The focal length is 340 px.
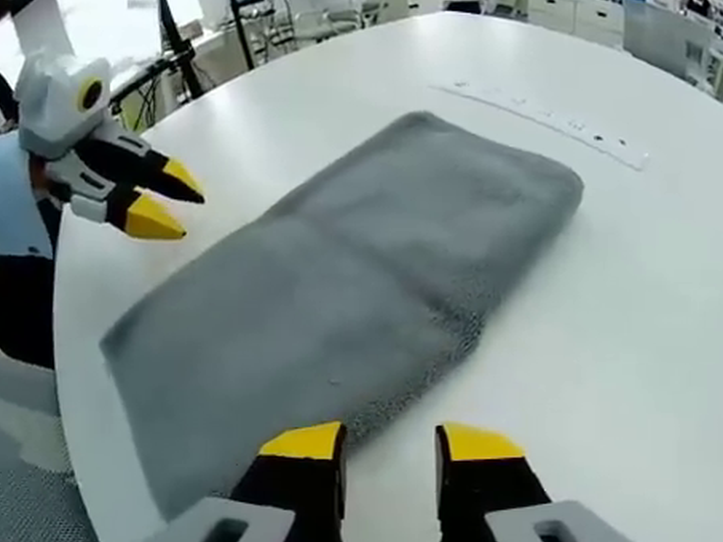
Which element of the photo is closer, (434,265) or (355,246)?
(434,265)

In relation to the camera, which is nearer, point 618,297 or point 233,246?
point 618,297

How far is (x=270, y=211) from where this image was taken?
0.267 metres

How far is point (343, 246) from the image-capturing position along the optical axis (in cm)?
21.9

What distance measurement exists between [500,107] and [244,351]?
37.5cm

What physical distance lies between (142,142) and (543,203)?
0.328 m

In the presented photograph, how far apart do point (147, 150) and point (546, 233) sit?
1.060ft

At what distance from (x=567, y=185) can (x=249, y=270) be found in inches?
9.12

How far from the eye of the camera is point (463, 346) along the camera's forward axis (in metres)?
0.167

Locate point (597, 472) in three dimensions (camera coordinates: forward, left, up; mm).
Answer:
(118, -121, -105)

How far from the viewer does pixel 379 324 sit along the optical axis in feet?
0.583

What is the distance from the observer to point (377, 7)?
2867mm

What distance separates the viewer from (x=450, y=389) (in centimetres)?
16.7

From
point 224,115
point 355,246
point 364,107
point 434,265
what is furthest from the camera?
point 224,115

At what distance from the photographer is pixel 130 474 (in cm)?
15.6

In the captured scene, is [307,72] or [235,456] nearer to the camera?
[235,456]

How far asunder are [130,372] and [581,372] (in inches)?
11.34

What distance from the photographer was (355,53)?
0.574m

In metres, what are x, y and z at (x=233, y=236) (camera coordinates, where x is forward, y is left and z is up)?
(0.251, 0.101, 0.027)

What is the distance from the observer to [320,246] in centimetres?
22.3

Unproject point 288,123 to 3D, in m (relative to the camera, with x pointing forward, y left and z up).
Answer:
(0.397, 0.096, 0.190)

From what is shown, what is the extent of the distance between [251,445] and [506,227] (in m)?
0.191

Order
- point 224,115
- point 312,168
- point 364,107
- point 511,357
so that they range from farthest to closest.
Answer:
point 224,115, point 364,107, point 312,168, point 511,357
